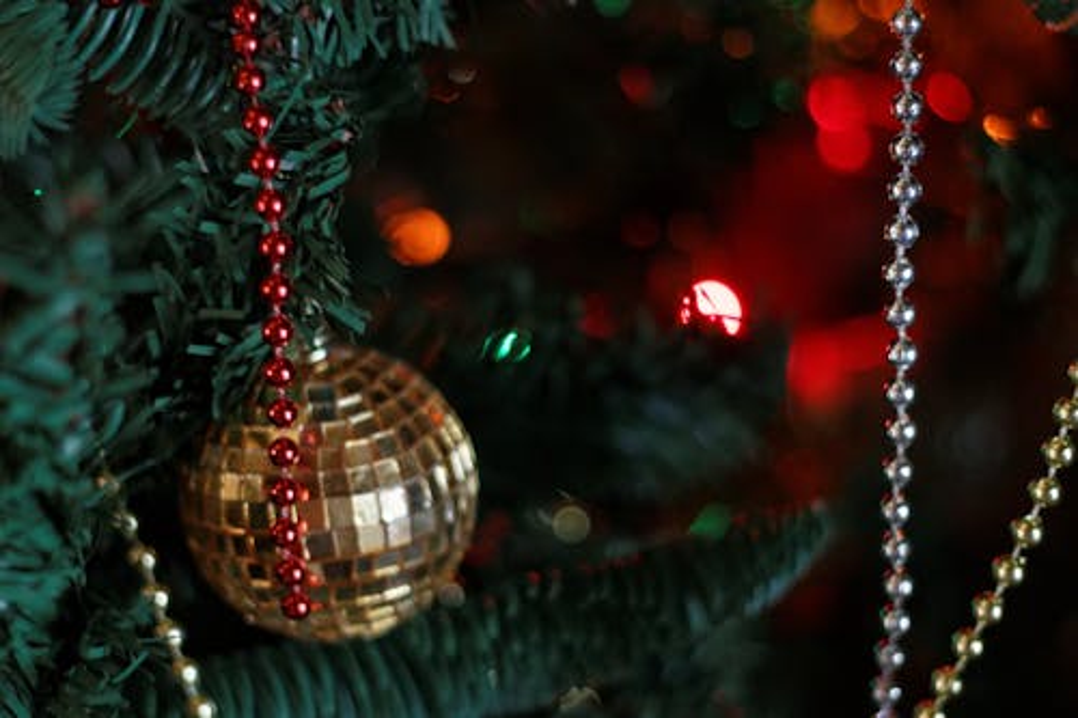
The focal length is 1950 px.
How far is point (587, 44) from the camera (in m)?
0.508
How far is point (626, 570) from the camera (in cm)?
44.3
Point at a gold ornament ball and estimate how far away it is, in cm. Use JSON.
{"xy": [350, 503], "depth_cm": 39.0}
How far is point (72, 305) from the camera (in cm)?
32.5
